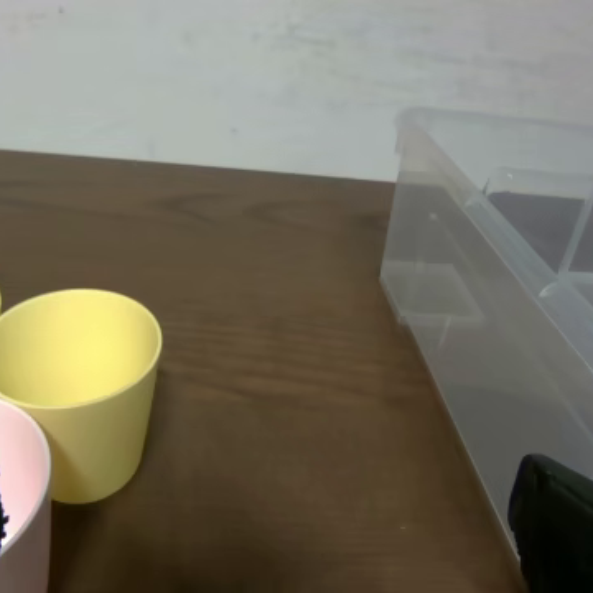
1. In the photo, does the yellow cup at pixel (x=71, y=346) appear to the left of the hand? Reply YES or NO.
YES
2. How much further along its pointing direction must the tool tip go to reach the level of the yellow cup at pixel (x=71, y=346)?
6.5 inches
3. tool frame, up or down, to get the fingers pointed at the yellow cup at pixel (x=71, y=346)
down
